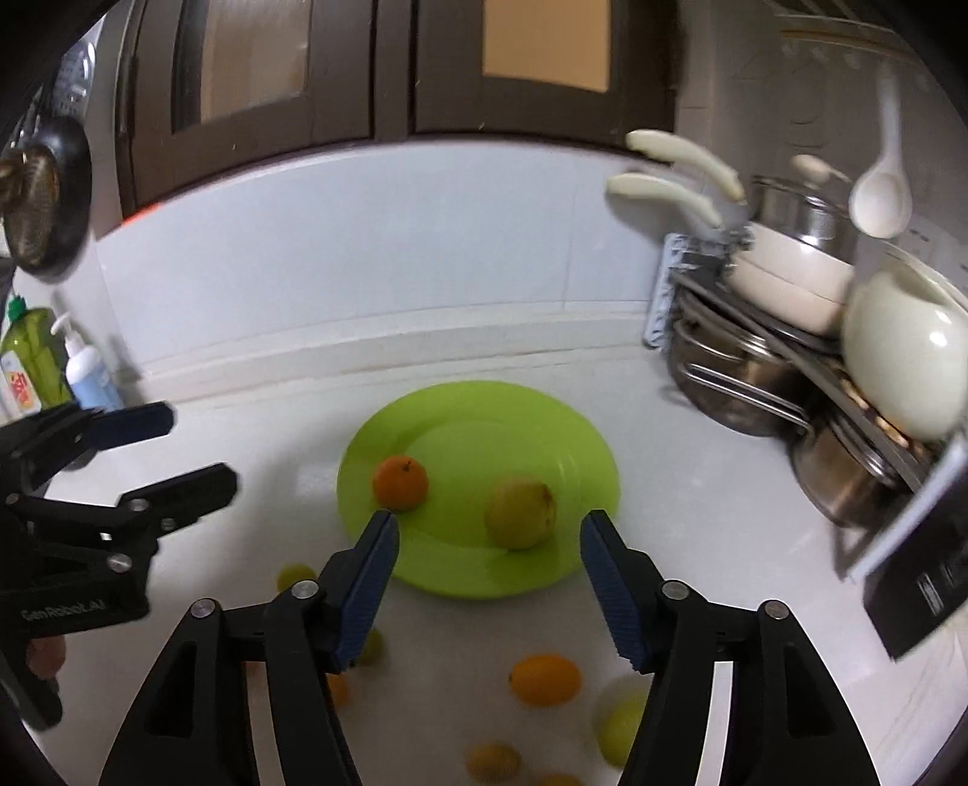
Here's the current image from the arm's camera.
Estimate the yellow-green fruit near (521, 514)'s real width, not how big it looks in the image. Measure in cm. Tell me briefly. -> My estimate is 4.7 cm.
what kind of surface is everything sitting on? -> it's a white kitchen countertop.
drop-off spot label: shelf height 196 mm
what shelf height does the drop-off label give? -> 196 mm
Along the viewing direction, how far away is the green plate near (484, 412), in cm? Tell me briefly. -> I'd say 35.3 cm.
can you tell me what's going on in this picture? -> black robot-style grippers are over a kitchen counter with a green plate holding two pieces of fruit, more fruit scattered nearby, and pots stacked on a rack to the right.
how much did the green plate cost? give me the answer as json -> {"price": null, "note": "can't tell the price from a photo"}
